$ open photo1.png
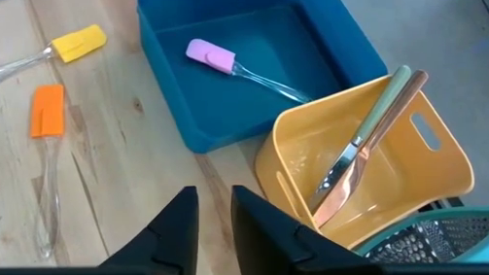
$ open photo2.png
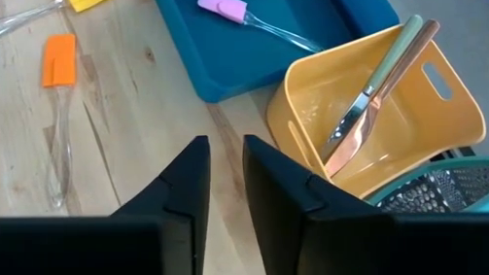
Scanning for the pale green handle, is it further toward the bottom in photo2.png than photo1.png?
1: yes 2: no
2
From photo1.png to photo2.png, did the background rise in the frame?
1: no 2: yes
2
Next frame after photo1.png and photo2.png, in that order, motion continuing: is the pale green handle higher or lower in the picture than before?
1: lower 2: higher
2
